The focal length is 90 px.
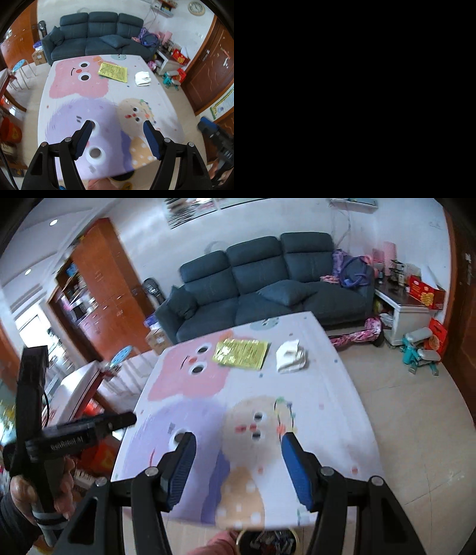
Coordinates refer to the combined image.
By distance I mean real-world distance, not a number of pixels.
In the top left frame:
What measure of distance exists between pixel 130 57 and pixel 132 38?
1.288 m

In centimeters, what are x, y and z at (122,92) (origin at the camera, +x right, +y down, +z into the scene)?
(2.8, -3.0, 40.4)

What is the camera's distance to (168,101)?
42.7 cm

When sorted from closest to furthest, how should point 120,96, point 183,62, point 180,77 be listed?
point 120,96 → point 183,62 → point 180,77

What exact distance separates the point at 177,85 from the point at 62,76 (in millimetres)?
1948

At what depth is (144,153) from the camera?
268 mm

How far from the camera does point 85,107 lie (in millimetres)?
333

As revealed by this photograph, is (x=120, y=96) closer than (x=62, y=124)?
No

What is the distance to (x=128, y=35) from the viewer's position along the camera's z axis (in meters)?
1.495

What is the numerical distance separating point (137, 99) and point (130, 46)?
50.18 inches

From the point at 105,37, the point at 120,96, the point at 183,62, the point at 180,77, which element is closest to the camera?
the point at 120,96

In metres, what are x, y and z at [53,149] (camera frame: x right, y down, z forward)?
(-0.061, 0.049, 0.061)

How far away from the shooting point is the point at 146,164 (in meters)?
0.246

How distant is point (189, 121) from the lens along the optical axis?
116.5cm

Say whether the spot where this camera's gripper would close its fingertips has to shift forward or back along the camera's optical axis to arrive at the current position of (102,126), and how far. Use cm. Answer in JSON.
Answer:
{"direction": "forward", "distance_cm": 17.4}

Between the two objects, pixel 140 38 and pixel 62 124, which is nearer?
pixel 62 124

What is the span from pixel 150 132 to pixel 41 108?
0.416 meters

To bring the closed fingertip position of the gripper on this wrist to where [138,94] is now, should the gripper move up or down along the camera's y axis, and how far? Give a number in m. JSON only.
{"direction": "up", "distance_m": 0.058}

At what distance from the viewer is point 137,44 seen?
4.596 ft

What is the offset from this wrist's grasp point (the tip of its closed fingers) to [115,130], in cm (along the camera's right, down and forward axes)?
(-0.4, 7.6, 17.4)

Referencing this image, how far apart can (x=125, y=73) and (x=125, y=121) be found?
0.858 ft

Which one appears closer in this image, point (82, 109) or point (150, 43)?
point (82, 109)

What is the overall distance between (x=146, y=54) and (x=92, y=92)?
4.741 feet

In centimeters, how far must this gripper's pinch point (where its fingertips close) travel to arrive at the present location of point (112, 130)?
18.8

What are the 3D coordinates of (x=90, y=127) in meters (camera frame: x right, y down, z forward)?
(-0.034, 0.036, 0.107)

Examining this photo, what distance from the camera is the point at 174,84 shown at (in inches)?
59.21

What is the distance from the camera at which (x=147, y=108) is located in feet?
1.240
